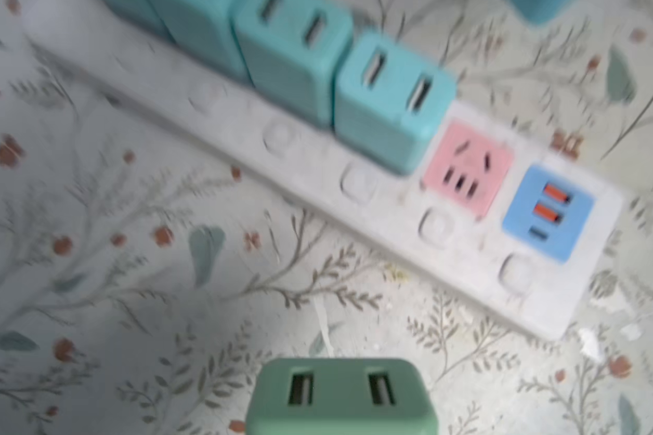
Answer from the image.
<question>Suppose the robot is aiming for the green plug but is positioned above the light blue square socket block at pixel (547,237) by mistake. To fix this, should it move right or left?
A. right
B. left</question>
<answer>B.</answer>
<question>If a sheet were pulled sideways across the picture so it covered the green plug before the light blue square socket block at pixel (547,237), which side would it come from, right or left?
A. right
B. left</question>
<answer>B.</answer>
<question>If the green plug and the light blue square socket block at pixel (547,237) were lined up directly in front of the lens without changing how far each is from it, which would be at least partly hidden, the green plug or the light blue square socket block at pixel (547,237)?
A. the green plug
B. the light blue square socket block</question>
<answer>B.</answer>
